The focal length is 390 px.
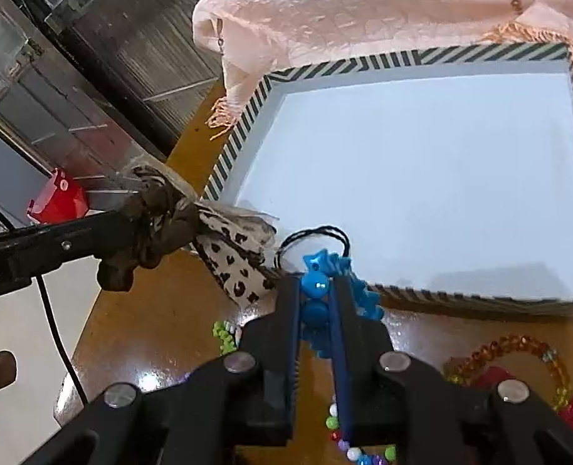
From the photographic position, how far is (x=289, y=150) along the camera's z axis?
1.271ft

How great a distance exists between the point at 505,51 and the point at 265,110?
10.42 inches

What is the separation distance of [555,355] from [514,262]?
2.80 inches

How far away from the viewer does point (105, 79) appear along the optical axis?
1.264 m

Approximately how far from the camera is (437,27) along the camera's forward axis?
1.180 ft

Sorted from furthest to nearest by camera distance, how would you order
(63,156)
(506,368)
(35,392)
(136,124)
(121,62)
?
(63,156) → (35,392) → (136,124) → (121,62) → (506,368)

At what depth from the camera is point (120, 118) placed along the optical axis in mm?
1359

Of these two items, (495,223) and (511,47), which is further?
(511,47)

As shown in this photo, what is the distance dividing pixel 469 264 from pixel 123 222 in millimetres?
221

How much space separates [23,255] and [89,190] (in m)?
2.797

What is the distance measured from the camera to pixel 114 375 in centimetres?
36.9

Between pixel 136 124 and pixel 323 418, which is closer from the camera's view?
pixel 323 418

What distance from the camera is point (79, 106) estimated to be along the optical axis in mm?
1309

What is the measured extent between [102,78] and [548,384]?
5.007 feet

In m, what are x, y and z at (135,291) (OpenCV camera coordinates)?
(-0.173, 0.071, 0.416)

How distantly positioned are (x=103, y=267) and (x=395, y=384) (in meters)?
0.178

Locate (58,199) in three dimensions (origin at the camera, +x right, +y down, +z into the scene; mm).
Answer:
(-1597, -185, 2344)

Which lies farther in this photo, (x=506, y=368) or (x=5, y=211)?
(x=5, y=211)

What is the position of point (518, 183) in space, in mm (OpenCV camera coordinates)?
(172, -32, 246)

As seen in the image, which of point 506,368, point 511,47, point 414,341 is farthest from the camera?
point 511,47

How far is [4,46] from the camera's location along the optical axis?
1.166m

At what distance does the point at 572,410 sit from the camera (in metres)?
0.159

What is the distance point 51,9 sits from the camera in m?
0.970
